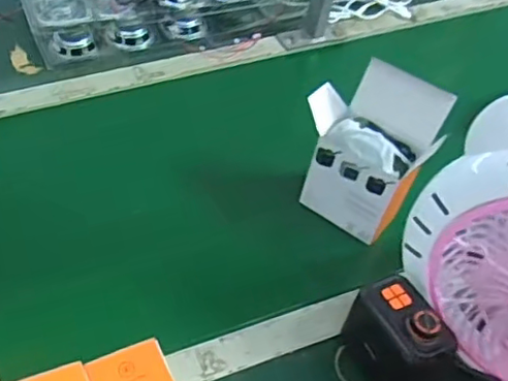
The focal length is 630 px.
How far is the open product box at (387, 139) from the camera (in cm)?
69.8
